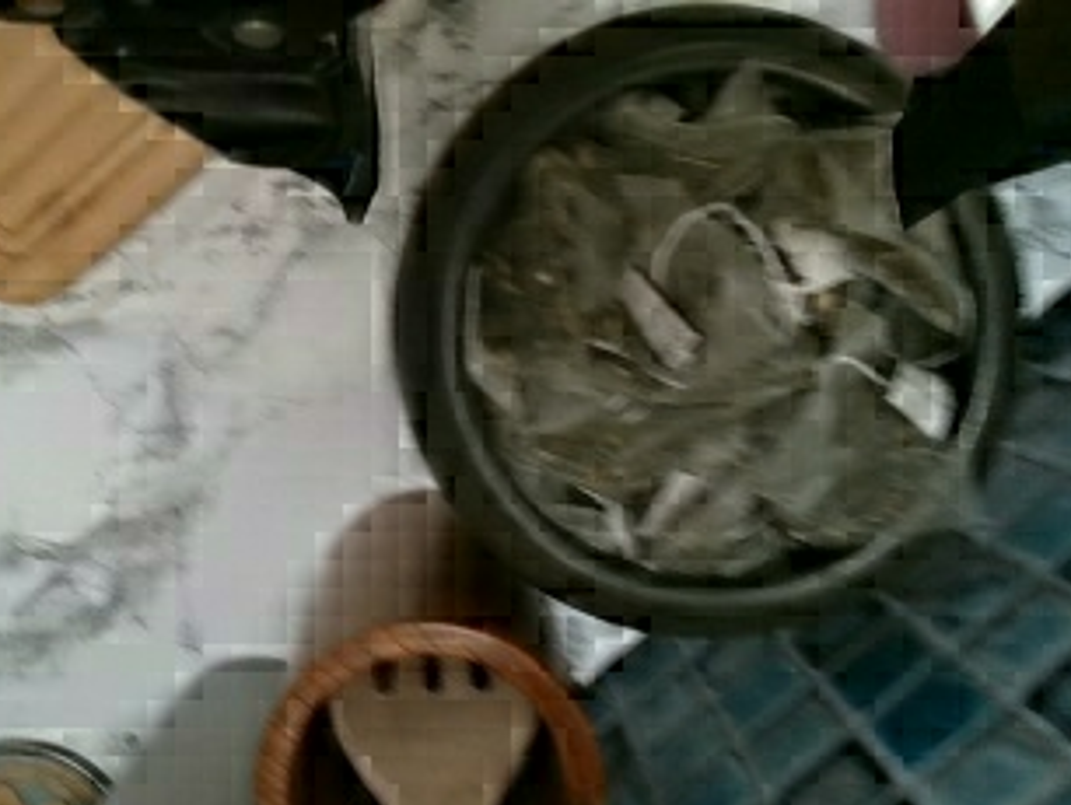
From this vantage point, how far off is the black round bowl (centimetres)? 26
